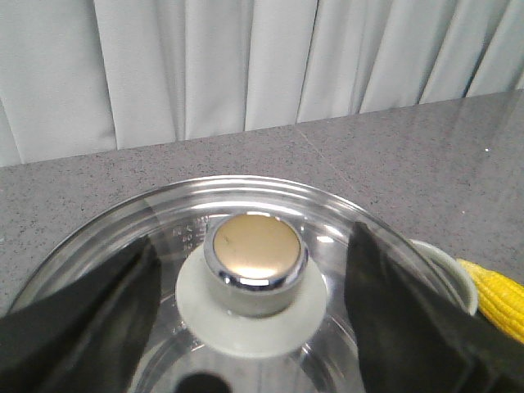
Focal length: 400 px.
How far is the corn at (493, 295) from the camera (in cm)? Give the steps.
Actual size ≈ 4.0 cm
Endpoints: (482, 313), (506, 277)
Size in the image = √((506 − 482)² + (313 − 277)²) = 43 px
Distance = focal length × actual size ÷ size in the image = 400 × 4.0 ÷ 43 = 37.2 cm
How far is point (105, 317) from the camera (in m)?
0.079
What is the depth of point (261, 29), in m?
0.539
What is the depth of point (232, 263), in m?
0.163
